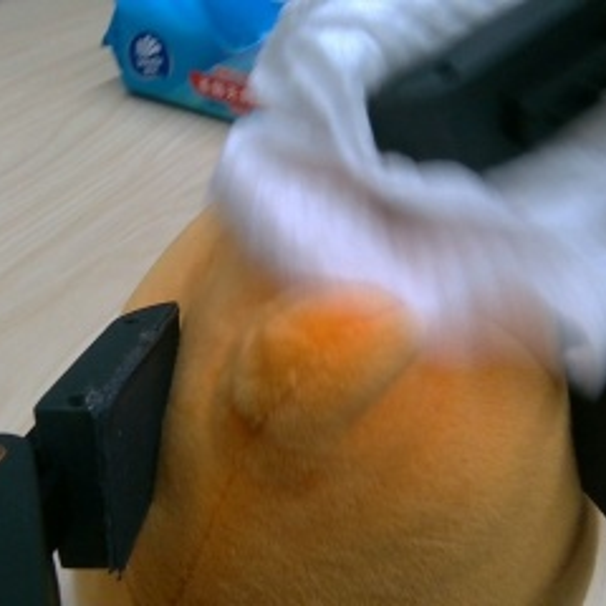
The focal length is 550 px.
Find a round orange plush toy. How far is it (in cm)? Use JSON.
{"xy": [367, 473], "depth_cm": 6.9}
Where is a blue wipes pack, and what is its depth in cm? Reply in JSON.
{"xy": [185, 44], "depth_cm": 32.2}
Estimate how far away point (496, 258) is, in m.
0.072
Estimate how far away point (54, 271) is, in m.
0.243
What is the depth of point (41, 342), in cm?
21.4
